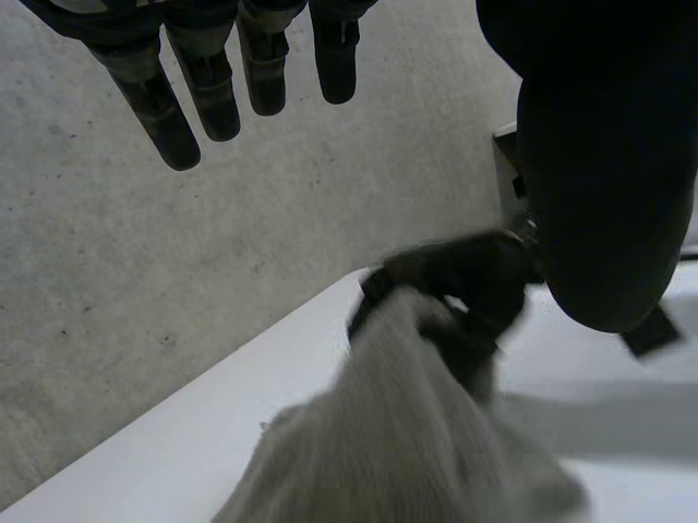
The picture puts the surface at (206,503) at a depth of 14 inches.
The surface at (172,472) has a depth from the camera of 16 inches.
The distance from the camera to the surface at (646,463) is 10 inches.
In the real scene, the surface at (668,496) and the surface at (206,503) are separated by 13 inches, point to point.
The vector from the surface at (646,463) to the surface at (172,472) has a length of 16 inches.
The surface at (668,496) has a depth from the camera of 9 inches.
